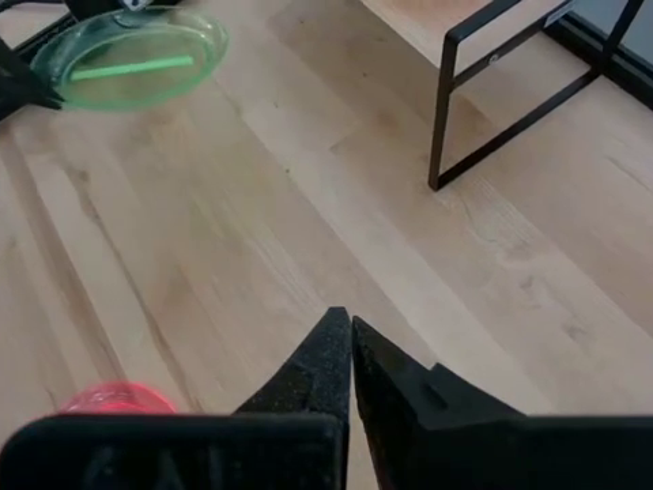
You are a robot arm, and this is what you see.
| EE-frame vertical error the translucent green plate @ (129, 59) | 0.074 m up |
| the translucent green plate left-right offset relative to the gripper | 0.150 m left |
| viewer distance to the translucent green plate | 0.357 m |
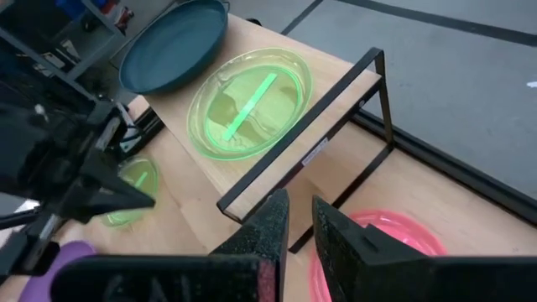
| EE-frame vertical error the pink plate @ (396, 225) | 0.143 m down |
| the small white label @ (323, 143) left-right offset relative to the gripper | 0.041 m right |
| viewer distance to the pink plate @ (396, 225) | 0.329 m |
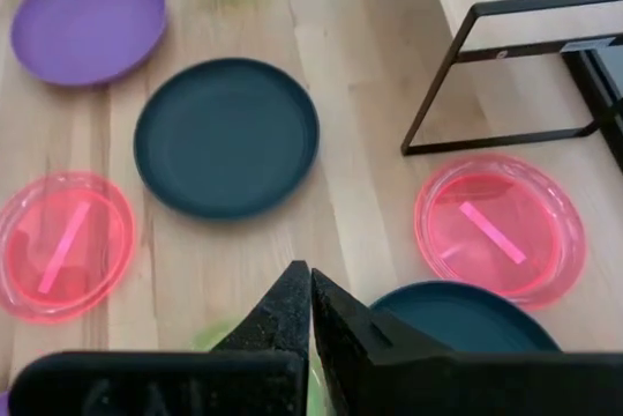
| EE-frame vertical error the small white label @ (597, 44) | 0.074 m up |
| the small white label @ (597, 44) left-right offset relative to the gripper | 0.230 m right |
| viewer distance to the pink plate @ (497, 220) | 0.372 m |
